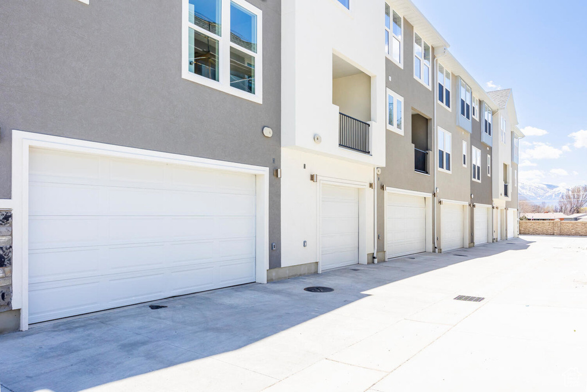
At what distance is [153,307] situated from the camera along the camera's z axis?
6.07 m

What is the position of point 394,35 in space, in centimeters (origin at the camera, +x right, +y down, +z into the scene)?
(349, -557, 1360)

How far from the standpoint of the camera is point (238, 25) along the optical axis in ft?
25.7

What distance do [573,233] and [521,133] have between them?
362 inches

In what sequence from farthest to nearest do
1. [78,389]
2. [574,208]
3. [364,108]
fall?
[574,208] > [364,108] > [78,389]

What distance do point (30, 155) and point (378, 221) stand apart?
9.85 meters

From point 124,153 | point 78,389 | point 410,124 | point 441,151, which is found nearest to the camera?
point 78,389

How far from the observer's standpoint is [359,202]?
39.4 ft

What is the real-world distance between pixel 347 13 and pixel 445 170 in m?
9.89

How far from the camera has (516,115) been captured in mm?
29984

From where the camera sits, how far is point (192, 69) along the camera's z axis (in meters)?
6.86

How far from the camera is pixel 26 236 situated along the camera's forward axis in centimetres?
475

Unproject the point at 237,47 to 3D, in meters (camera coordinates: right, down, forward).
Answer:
(-1.12, -2.95, 7.77)

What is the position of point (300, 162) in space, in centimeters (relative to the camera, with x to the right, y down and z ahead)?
(17, -80, 940)

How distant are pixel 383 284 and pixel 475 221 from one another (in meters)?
15.9

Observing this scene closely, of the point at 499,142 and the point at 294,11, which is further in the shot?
the point at 499,142

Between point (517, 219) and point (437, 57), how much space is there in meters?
21.5

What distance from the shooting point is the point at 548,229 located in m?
33.3

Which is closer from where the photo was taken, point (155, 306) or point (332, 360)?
point (332, 360)

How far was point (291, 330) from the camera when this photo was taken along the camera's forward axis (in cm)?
512

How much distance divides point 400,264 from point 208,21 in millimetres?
8836

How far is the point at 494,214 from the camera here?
26.0m

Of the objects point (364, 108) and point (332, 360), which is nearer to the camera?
point (332, 360)
